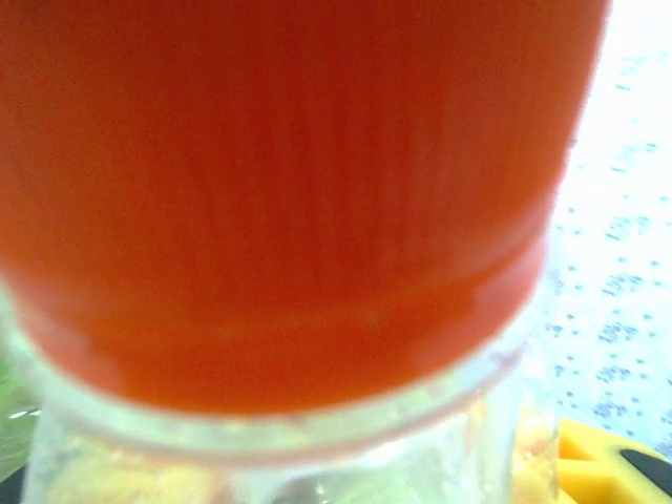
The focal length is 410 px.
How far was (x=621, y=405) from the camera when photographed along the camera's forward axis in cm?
61.2

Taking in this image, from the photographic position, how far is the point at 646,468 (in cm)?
5.8
